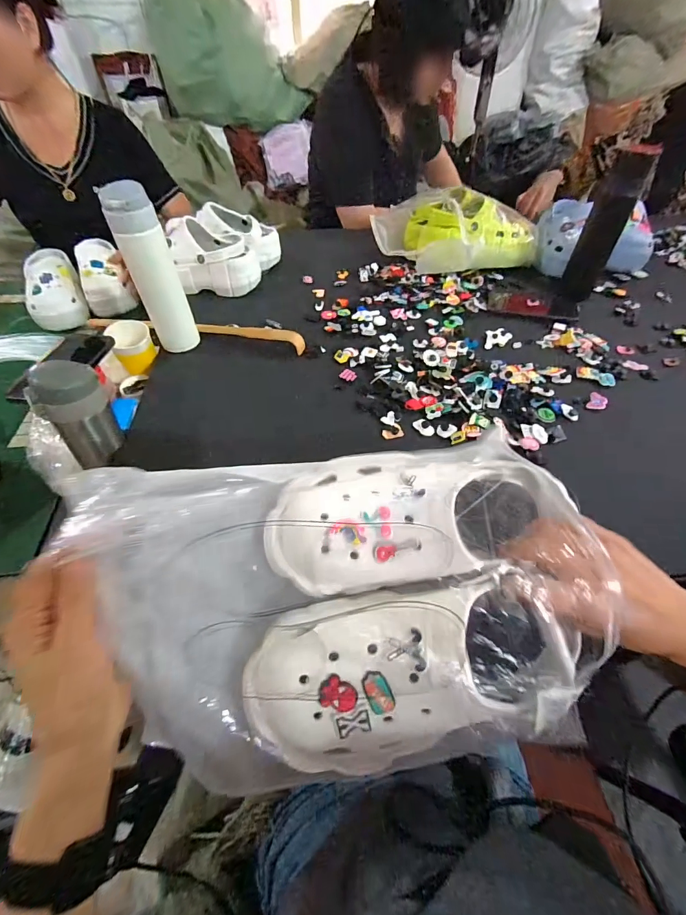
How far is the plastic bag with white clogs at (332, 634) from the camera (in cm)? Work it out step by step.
Edge pixels: (101, 606), (602, 554)
Actual size ≈ 39.1 cm
Apparent size = √((602 − 101)² + (606 − 554)²) = 504 px
Focal length ≈ 380 px
Distance from the camera = focal length × actual size ÷ apparent size = 380 × 39.1 ÷ 504 = 29.5 cm
